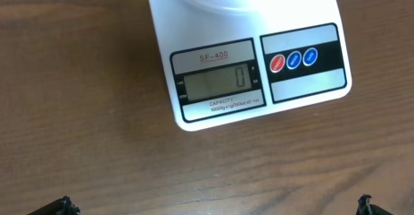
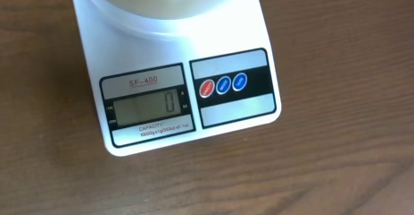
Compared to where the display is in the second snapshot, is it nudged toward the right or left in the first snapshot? right
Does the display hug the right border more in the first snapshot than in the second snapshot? yes
